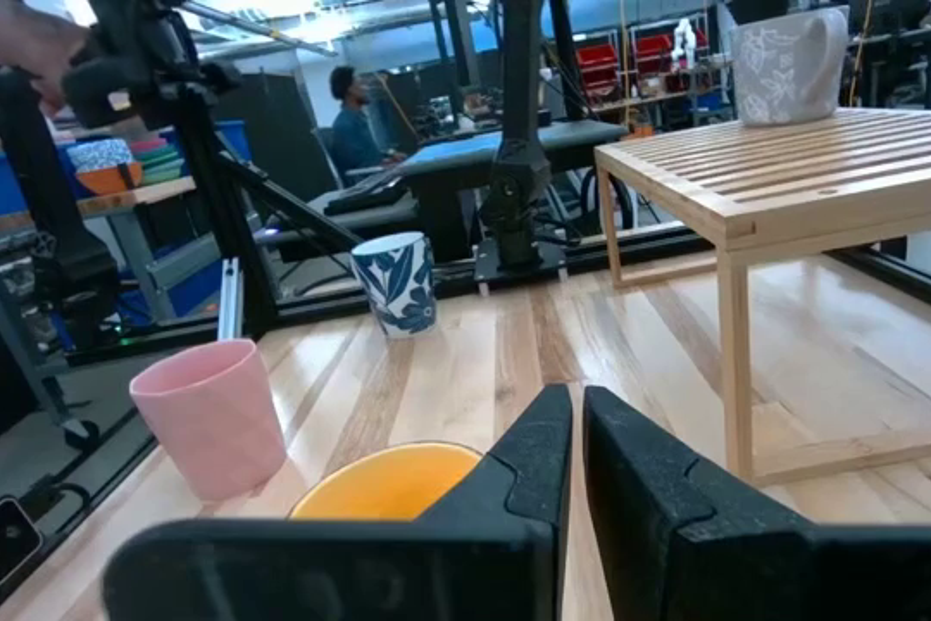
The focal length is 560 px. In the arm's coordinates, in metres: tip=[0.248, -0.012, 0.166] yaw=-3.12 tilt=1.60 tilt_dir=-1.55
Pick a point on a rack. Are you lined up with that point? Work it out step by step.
Rack: at (862, 164)
Where the gripper would land if it went straight down: below the image
Offset right in the image: about 0.191 m
Offset up in the image: about 0.243 m
Image right, in the arm's axes = (cos(yaw), sin(yaw)) = (cos(-3.12), sin(-3.12)) = (-1.000, -0.022)
Image up, in the arm's axes = (-sin(yaw), cos(yaw)) = (0.022, -1.000)
Move = offset right * image right + offset up * image up = 0.191 * (-1.000, -0.022) + 0.243 * (0.022, -1.000) = (-0.186, -0.247) m
New position = tip + move = (0.248, -0.012) + (-0.186, -0.247) = (0.062, -0.259) m
Length of the move = sqrt((-0.186)^2 + (-0.247)^2) = 0.309 m
Lined up (within 0.02 m)? 0.309 >= 0.02, so no
